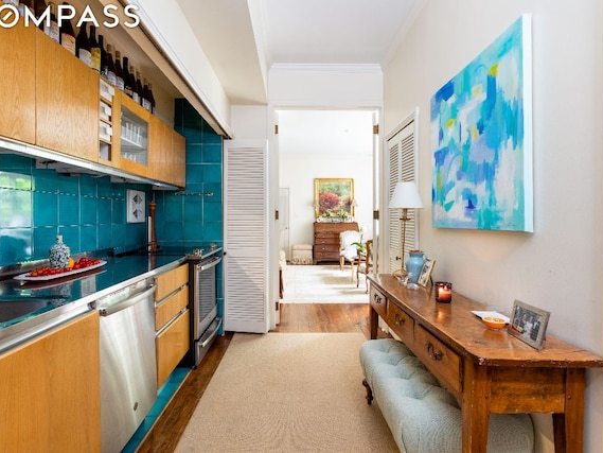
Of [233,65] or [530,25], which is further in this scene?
[233,65]

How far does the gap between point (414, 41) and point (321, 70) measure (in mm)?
1157

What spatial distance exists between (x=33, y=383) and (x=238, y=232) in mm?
2400

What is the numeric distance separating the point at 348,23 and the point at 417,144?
1197 mm

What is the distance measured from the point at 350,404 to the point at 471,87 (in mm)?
2005

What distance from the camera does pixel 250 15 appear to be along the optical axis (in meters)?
1.92

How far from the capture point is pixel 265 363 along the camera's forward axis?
2721mm

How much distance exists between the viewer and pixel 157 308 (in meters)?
2.02

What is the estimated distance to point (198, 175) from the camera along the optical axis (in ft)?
11.0

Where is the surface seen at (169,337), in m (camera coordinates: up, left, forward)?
(-0.75, 0.89, 2.20)

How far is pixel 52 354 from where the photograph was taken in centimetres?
112

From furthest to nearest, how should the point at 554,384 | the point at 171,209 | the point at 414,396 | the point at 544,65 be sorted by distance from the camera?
the point at 171,209
the point at 414,396
the point at 544,65
the point at 554,384

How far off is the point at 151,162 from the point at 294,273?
4.94 metres

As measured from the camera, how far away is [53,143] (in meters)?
1.36

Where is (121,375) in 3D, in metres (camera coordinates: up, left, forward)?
(-0.71, 0.86, 1.57)

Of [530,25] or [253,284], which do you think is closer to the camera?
[530,25]

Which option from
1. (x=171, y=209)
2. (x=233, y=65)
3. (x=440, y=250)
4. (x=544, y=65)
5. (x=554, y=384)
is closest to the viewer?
(x=554, y=384)

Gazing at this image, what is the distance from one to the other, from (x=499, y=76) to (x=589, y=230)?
78cm

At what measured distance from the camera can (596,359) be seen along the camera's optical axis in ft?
3.27

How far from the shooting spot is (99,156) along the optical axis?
1.71 m

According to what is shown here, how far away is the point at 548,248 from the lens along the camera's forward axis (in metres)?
1.24

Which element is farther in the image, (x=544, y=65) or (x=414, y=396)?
(x=414, y=396)

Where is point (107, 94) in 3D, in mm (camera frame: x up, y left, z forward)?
(718, 1060, 1794)
